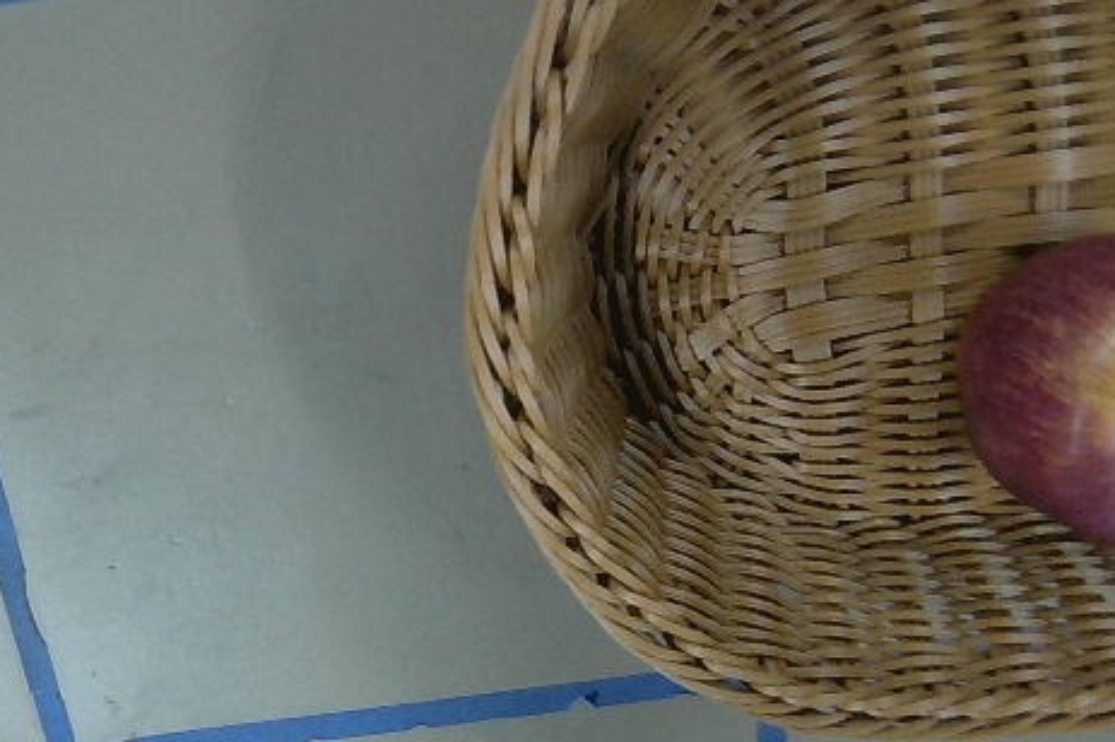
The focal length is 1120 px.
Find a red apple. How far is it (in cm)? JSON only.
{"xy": [1063, 338], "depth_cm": 27.1}
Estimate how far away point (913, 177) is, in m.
0.308
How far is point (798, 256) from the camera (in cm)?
31.5
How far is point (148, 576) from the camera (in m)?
0.361
